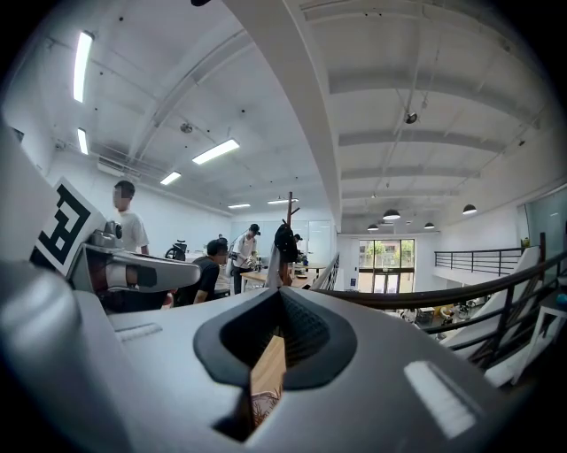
<question>what is distance of point (294, 275) to the camera</question>
<answer>79.8 inches</answer>
<question>Determine whether point (322, 138) is positioned at a distance of less than 30 inches from the camera. (Y/N)</question>
<answer>N</answer>
<question>If I'm looking through this camera, how far away is point (309, 111)?</question>
<answer>29.2 inches</answer>
